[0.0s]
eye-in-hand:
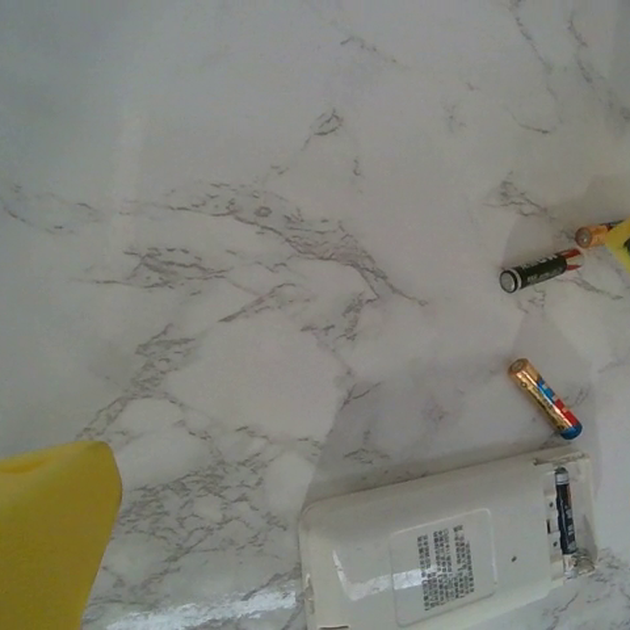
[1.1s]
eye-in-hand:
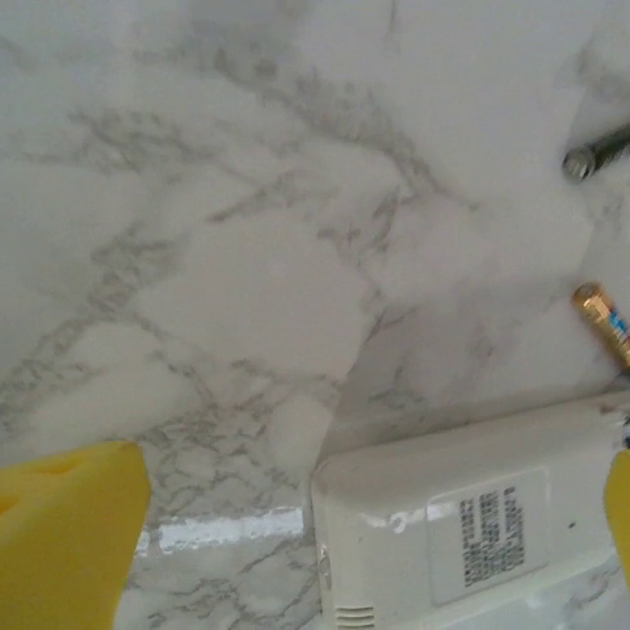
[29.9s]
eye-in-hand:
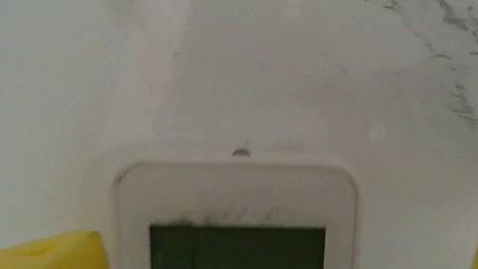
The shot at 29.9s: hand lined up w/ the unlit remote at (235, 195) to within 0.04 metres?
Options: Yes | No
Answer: Yes
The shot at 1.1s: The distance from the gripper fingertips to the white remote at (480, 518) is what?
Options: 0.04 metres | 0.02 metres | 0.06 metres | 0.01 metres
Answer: 0.06 metres
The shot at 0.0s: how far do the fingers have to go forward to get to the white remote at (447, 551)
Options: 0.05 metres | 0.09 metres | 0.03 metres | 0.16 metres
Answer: 0.05 metres
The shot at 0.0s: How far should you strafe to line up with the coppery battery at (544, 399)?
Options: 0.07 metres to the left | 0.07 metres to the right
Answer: 0.07 metres to the right
